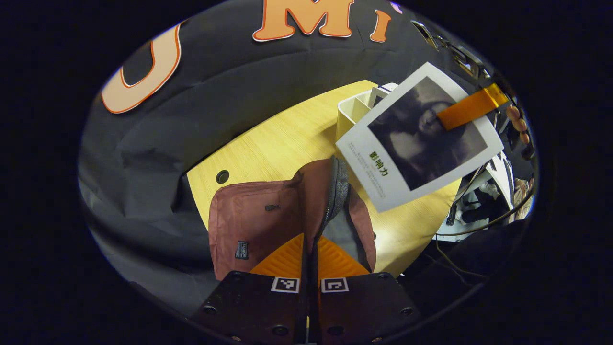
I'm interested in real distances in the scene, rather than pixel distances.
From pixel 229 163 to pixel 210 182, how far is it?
0.337ft

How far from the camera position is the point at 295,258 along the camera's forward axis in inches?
3.79

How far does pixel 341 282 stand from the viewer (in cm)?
6.1

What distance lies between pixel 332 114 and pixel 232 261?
606 millimetres

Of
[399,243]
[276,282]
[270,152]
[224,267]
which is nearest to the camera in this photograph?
[276,282]

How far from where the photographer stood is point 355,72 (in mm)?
540

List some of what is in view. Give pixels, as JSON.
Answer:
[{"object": "book", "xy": [415, 138]}, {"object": "schoolbag", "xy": [268, 225]}]

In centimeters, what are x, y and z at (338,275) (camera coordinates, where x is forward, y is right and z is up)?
(7.3, 2.1, -7.0)

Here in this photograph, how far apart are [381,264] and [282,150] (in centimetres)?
49.3

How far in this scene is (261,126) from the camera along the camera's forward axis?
54.8cm

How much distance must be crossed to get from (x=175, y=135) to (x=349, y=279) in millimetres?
504

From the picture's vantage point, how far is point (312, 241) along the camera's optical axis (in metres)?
0.123

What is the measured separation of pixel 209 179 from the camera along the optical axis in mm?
456

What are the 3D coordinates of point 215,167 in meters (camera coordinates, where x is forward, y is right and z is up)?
(0.477, -0.314, 0.027)

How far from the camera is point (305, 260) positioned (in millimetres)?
94

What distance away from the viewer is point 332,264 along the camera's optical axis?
0.087m

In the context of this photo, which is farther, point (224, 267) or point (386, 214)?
point (386, 214)

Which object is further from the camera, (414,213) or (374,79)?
(374,79)
